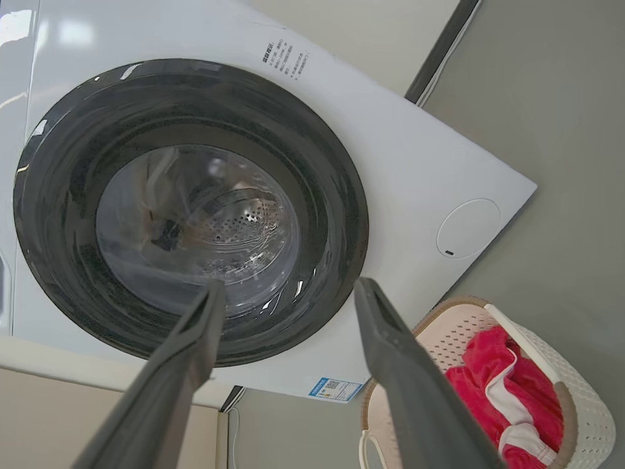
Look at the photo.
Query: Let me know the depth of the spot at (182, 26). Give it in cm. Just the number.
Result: 30.3
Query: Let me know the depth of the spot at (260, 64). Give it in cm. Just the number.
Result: 33.1
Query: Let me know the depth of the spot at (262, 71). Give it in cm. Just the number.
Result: 33.3
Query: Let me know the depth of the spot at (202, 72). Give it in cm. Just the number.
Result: 31.7
